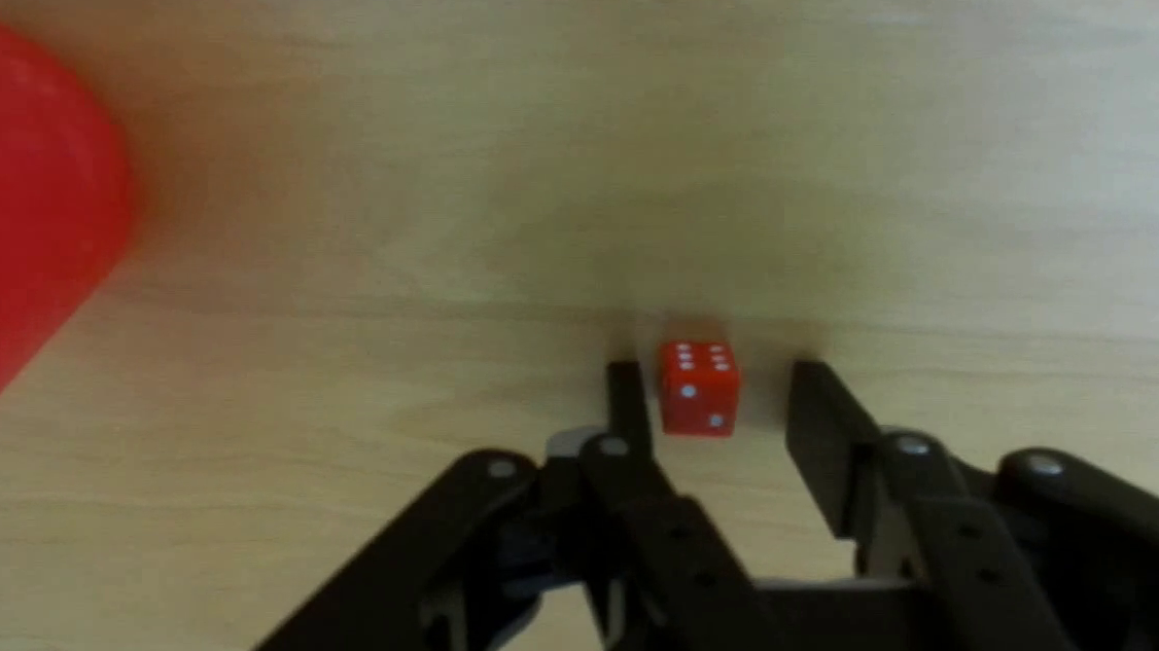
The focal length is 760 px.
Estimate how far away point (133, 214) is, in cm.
15.3
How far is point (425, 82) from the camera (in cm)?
14.3
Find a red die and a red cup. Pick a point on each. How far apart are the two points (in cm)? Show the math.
Red die: pixel (699, 389), depth ≈ 15.6 cm
Red cup: pixel (4, 217), depth ≈ 10.9 cm
Gap in the image plane ≈ 11.2 cm
Depth gap = 15.6 − 10.9 = 4.7 cm
Straight-line distance = √(gap in the image plane² + depth gap²) = √(11.2² + 4.7²) = 12.1 cm
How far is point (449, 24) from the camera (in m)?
0.138
